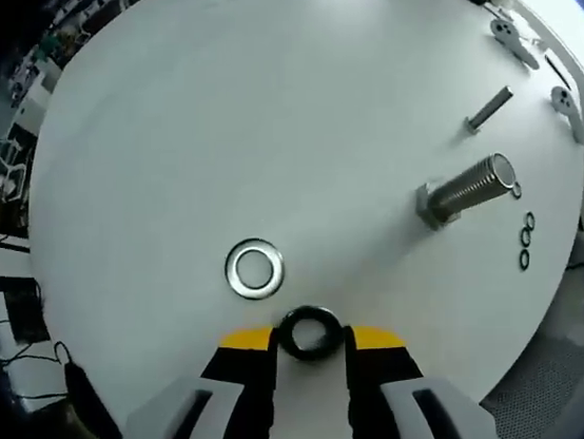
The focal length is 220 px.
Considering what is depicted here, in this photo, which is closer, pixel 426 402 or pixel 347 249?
pixel 426 402

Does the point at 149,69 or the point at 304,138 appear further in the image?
the point at 149,69

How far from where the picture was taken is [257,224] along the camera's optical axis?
0.447ft

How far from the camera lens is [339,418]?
107mm

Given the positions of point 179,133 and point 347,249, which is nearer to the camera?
point 347,249

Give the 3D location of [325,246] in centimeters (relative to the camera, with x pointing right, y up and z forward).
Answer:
(2.0, -1.6, 13.1)

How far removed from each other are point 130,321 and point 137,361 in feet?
0.118

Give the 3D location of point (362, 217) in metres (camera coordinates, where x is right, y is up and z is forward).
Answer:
(0.043, 0.001, 0.132)

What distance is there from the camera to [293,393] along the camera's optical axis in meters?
0.114

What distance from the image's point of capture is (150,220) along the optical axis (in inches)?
5.65

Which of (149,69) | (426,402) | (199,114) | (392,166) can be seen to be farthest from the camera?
(149,69)

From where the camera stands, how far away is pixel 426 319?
0.116m

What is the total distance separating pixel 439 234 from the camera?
0.126 meters

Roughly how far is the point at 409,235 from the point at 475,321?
0.091 m

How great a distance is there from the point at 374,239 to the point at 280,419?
0.143m

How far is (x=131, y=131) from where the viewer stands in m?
0.164

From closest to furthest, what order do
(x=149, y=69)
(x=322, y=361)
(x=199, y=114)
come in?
1. (x=322, y=361)
2. (x=199, y=114)
3. (x=149, y=69)

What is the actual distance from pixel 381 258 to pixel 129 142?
0.763 feet

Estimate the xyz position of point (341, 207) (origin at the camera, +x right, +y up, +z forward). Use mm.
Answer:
(30, 8, 134)

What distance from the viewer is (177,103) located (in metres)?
0.163

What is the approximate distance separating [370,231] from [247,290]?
0.083 m

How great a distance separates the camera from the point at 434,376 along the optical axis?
0.106 m

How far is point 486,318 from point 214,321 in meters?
0.200
